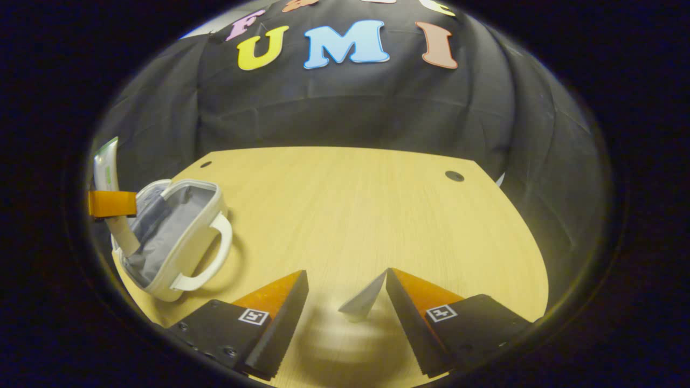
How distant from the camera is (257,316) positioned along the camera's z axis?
0.207 ft

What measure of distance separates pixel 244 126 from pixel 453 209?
922 millimetres

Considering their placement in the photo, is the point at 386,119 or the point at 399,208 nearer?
the point at 399,208

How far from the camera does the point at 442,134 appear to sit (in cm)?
53.1

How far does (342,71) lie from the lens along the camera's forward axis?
0.455m

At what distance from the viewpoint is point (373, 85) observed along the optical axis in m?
0.474

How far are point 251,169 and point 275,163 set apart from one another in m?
0.076

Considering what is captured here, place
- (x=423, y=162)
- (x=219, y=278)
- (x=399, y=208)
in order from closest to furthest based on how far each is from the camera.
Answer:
(x=219, y=278), (x=399, y=208), (x=423, y=162)

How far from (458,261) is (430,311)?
182mm

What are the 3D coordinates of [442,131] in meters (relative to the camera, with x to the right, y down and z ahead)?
(0.367, -0.290, 0.524)

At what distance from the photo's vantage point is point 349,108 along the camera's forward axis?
55.1cm

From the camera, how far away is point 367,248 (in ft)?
0.764

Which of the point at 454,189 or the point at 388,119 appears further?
the point at 388,119

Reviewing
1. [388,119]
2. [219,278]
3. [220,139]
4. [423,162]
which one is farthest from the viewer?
[220,139]

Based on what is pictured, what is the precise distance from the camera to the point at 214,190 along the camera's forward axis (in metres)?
0.267

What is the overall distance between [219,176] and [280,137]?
0.370 meters

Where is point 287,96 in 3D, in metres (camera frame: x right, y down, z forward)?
(-0.244, -0.482, 0.551)

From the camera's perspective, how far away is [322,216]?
0.937 ft

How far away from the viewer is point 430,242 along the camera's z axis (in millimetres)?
234

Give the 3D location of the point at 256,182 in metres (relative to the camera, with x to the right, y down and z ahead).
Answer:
(-0.220, -0.046, 0.375)

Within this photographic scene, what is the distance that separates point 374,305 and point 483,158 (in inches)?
29.16

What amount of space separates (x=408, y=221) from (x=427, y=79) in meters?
0.572

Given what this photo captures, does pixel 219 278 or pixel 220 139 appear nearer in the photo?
pixel 219 278
